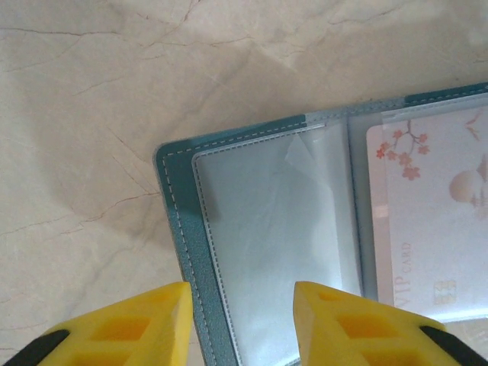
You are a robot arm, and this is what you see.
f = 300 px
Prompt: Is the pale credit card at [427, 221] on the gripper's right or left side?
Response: right

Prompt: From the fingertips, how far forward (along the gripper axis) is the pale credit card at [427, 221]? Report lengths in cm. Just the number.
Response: 3.1

